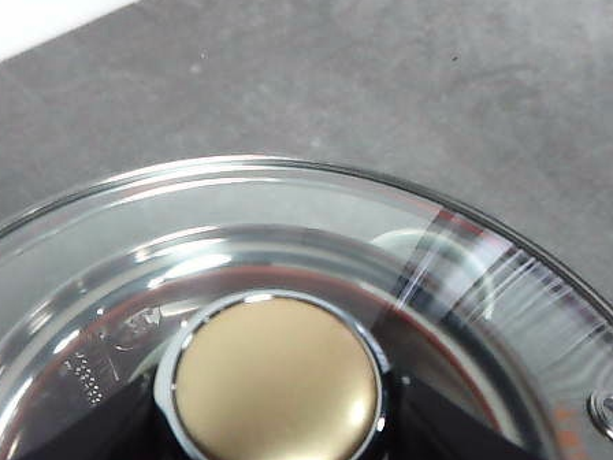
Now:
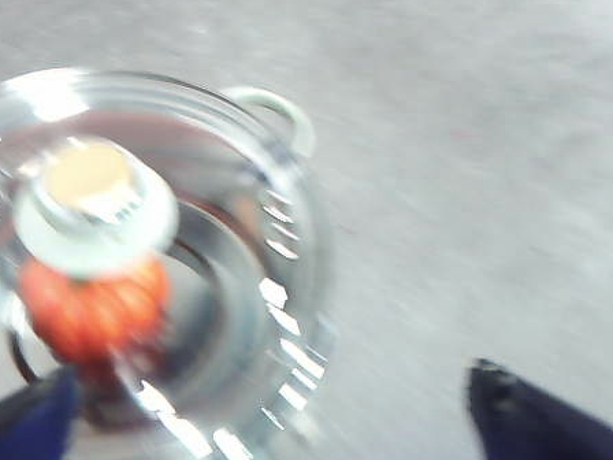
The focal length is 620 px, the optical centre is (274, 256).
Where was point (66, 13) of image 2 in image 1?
[170, 131]
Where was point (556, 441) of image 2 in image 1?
on the gripper
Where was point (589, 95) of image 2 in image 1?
out of view
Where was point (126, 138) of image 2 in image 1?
hidden
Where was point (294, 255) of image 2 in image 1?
out of view
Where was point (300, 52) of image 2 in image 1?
[429, 162]
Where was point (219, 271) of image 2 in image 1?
hidden
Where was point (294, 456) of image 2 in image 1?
out of view
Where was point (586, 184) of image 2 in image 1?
out of view
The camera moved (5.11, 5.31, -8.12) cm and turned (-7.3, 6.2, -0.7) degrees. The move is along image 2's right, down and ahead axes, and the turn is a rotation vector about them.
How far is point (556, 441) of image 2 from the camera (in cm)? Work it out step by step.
Match in image 1: it moves with the camera, so can't triangulate
Depth: about 8.5 cm
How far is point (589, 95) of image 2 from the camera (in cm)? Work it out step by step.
Match in image 1: out of view, so can't triangulate
Depth: about 62.0 cm
